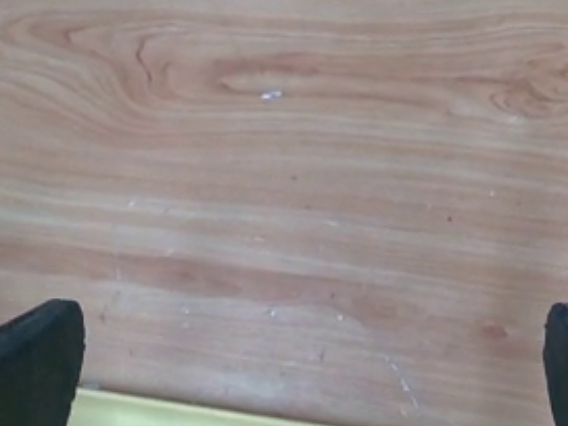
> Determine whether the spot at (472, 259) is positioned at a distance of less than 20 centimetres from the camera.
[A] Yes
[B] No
[B] No
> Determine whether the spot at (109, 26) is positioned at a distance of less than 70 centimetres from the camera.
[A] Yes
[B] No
[A] Yes
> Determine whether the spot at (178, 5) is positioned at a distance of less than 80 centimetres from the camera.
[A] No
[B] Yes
[B] Yes
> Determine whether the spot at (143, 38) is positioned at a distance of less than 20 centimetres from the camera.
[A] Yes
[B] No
[B] No
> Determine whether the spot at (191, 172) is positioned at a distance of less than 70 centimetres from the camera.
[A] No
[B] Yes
[B] Yes
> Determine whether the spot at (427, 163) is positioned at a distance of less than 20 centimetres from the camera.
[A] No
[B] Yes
[A] No
